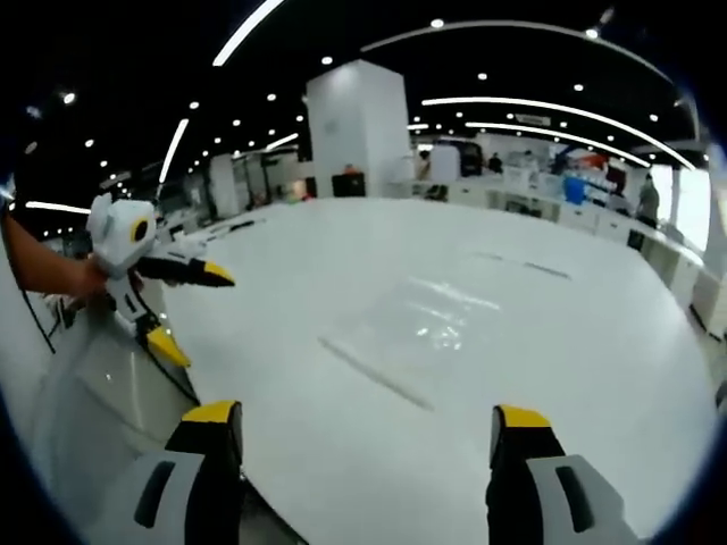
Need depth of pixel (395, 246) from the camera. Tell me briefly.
Maybe 54.5cm.
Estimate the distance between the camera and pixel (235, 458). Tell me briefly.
Roughly 6.2cm.
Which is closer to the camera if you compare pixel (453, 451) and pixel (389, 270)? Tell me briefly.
Should be pixel (453, 451).
